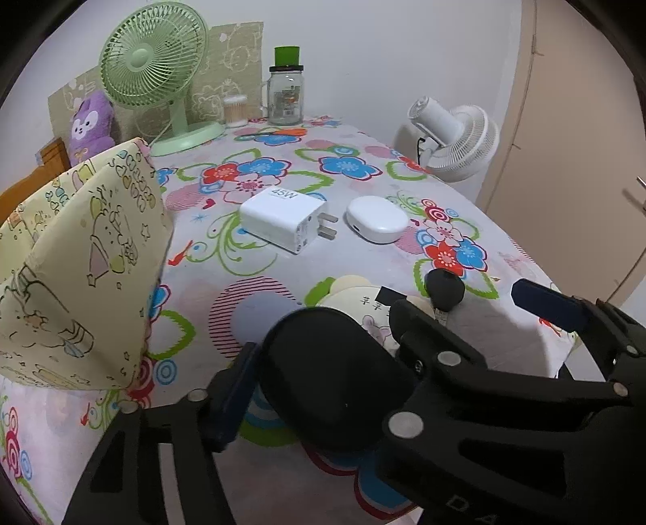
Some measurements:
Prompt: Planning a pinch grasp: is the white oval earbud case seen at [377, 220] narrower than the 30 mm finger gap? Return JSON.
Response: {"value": false}

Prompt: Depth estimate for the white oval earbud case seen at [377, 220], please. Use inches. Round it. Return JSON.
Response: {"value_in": 7}

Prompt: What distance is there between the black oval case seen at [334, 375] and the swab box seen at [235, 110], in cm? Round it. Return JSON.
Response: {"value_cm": 57}

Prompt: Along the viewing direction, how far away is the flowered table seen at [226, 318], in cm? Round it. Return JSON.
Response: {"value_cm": 14}

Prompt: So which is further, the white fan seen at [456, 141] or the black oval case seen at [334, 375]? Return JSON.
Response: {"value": "white fan"}

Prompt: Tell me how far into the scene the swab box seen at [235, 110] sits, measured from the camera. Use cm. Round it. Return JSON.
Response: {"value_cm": 43}

